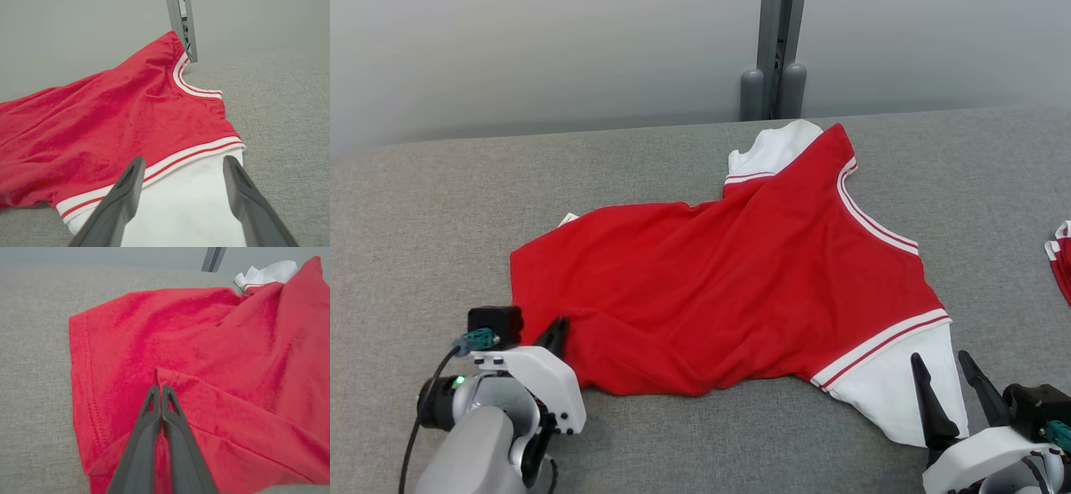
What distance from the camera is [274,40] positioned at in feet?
1.989

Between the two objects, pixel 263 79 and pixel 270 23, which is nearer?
pixel 263 79

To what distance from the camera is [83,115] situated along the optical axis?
0.238 meters

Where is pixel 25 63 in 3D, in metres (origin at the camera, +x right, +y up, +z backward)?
(-0.504, 0.217, -0.761)

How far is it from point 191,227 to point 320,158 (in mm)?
116

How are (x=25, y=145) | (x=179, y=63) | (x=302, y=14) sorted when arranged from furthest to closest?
(x=302, y=14) → (x=179, y=63) → (x=25, y=145)

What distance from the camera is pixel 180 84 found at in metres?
0.275

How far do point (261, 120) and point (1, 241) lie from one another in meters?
0.255

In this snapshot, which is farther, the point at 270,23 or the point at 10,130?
the point at 270,23

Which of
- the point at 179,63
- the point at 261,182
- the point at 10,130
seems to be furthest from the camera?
the point at 179,63

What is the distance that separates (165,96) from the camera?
0.832 ft

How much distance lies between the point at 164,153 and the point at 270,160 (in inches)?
3.56

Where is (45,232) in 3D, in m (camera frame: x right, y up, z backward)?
(-0.095, -0.086, -0.152)

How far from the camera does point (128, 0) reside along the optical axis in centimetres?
60.4

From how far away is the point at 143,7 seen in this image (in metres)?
0.607

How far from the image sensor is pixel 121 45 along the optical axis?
0.677 m

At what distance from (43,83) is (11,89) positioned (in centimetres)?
15.6

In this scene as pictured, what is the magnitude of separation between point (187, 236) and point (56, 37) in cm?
76.7

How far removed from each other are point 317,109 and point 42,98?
343 millimetres

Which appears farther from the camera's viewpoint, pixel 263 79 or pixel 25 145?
pixel 263 79

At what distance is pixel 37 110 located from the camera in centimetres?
28.4

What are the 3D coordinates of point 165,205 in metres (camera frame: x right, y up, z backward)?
(0.000, -0.061, -0.141)

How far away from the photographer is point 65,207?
14.5 cm
